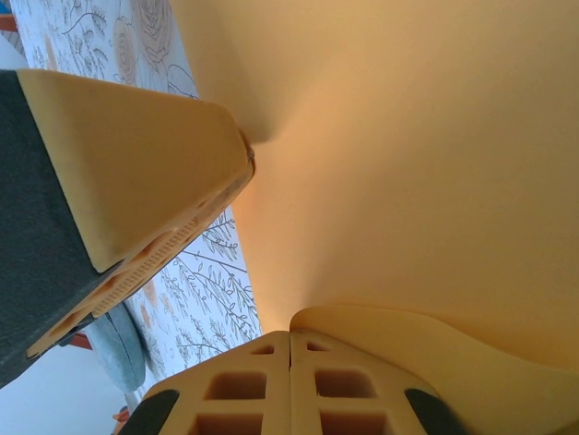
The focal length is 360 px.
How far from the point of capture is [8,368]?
62mm

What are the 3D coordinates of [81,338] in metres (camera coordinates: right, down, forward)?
(-0.355, 0.206, 0.615)

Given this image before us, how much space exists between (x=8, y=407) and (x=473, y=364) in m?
0.740

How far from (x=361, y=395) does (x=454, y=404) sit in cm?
1.7

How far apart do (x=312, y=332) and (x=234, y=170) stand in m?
0.043

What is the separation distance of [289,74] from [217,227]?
0.065 metres

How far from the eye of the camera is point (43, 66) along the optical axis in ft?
1.220

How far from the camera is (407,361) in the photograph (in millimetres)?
71

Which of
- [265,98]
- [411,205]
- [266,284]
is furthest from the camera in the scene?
[266,284]

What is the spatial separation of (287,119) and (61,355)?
0.693 metres

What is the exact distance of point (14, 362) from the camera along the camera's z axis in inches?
2.45

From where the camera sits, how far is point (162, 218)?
0.063 meters

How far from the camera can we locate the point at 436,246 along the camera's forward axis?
0.197 ft

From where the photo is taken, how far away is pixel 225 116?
81 millimetres

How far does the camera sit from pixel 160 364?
28.6cm

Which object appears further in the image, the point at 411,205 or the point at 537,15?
the point at 411,205

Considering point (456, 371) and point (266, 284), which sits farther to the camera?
point (266, 284)

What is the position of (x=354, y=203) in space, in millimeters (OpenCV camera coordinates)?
(13, -3, 72)

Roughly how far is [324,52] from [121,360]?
0.313 meters

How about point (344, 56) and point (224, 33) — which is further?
point (224, 33)

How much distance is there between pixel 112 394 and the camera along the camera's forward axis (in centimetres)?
65.8

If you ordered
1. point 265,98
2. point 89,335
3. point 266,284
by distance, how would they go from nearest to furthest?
point 265,98
point 266,284
point 89,335

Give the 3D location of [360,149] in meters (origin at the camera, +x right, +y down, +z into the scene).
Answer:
(0.013, -0.013, 0.067)
